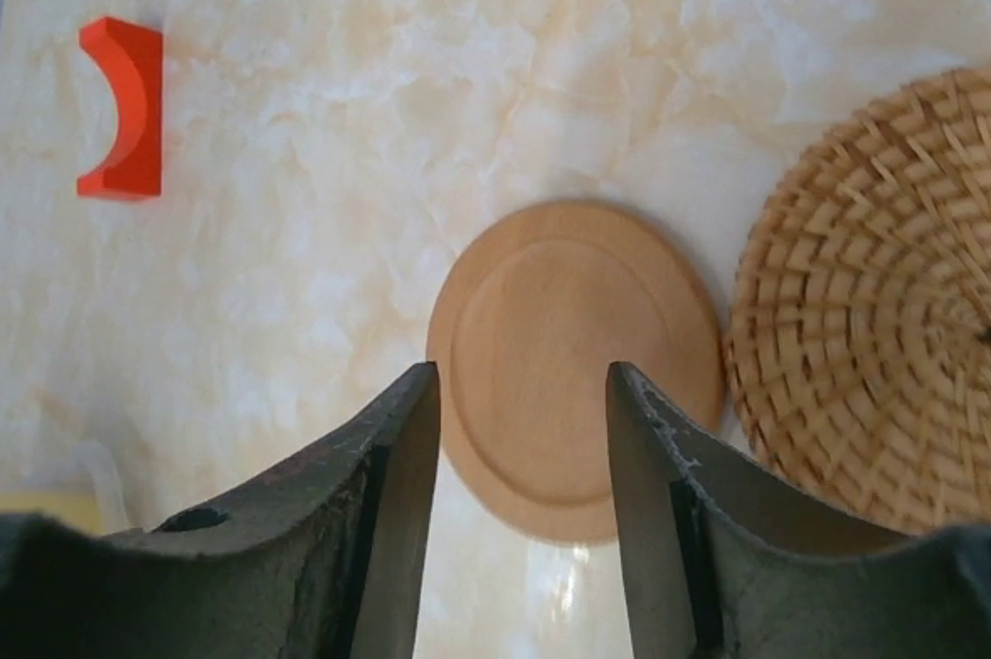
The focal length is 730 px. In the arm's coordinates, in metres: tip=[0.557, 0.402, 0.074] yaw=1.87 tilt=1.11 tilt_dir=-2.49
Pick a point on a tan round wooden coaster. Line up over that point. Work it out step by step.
Tan round wooden coaster: at (574, 295)
Going straight down, the gripper lands at: (621, 375)
Gap right in the picture: about -0.013 m
Gap up in the picture: about 0.021 m
Picture right, in the arm's axes = (cos(yaw), sin(yaw)) = (cos(1.87), sin(1.87)) = (-0.295, 0.956)
Picture up, in the arm's axes = (-sin(yaw), cos(yaw)) = (-0.956, -0.295)
Move = gap right * picture right + gap up * picture up = -0.013 * (-0.295, 0.956) + 0.021 * (-0.956, -0.295) = (-0.016, -0.019) m
Target = tip + move = (0.557, 0.402) + (-0.016, -0.019) = (0.541, 0.383) m
Length of the move = sqrt((-0.016)^2 + (-0.019)^2) = 0.025 m
Already lined up (within 0.02 m)? 0.025 >= 0.02, so no
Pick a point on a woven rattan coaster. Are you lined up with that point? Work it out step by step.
Woven rattan coaster: at (990, 350)
Going straight down, the gripper lands at: (621, 375)
Gap right in the picture: about 0.080 m
Gap up in the picture: about 0.005 m
Picture right, in the arm's axes = (cos(yaw), sin(yaw)) = (cos(1.87), sin(1.87)) = (-0.295, 0.956)
Picture up, in the arm's axes = (-sin(yaw), cos(yaw)) = (-0.956, -0.295)
Move = gap right * picture right + gap up * picture up = 0.080 * (-0.295, 0.956) + 0.005 * (-0.956, -0.295) = (-0.028, 0.075) m
Target = tip + move = (0.557, 0.402) + (-0.028, 0.075) = (0.529, 0.477) m
Length of the move = sqrt((-0.028)^2 + 0.075^2) = 0.080 m
Lined up (within 0.02 m)? 0.080 >= 0.02, so no
